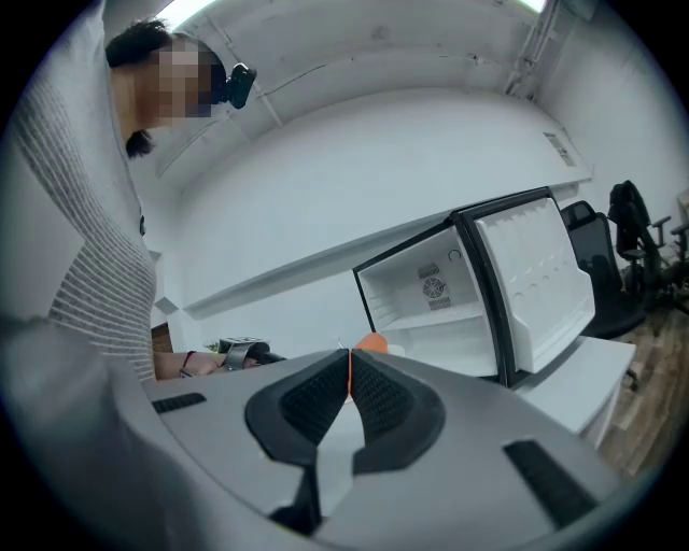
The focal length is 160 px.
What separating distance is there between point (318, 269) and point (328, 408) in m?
1.127

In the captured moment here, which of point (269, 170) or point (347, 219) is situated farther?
point (269, 170)

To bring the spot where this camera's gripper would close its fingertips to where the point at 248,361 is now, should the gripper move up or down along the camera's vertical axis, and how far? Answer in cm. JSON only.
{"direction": "down", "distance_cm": 6.2}

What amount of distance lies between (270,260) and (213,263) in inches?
26.14

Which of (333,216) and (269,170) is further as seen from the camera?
(269,170)

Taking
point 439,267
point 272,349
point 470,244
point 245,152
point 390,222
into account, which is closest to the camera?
point 470,244

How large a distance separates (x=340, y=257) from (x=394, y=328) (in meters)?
0.734

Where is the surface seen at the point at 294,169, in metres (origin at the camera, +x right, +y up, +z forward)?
(-0.449, 0.871, 1.214)

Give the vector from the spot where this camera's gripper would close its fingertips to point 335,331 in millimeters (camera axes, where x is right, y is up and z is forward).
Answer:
(-78, -369, 1000)

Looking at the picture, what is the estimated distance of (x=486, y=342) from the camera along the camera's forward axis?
1.440ft

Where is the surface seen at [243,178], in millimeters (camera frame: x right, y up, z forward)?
(-1013, 922, 1310)

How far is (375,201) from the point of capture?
3.505 feet

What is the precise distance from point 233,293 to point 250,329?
0.368 meters

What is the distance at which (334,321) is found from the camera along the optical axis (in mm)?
1118

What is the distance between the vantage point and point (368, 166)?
3.650 feet

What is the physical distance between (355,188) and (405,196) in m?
0.356

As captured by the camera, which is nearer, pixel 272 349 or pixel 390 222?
pixel 390 222

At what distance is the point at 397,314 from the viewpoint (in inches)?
27.29

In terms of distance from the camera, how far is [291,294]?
1.193 meters

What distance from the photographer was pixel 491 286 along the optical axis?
282 mm

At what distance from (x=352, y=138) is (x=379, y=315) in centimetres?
144.0

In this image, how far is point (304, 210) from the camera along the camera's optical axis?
1143 mm

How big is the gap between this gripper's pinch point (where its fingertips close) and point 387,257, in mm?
448

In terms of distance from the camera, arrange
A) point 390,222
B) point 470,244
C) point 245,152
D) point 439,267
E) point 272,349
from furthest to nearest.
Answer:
point 245,152 > point 272,349 > point 390,222 > point 439,267 > point 470,244

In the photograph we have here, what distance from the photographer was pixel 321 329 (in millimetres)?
1124

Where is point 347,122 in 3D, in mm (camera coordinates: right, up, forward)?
(-2, 1410, 1211)

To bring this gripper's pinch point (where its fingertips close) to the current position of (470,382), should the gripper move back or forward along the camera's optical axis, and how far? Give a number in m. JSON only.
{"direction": "back", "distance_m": 0.051}
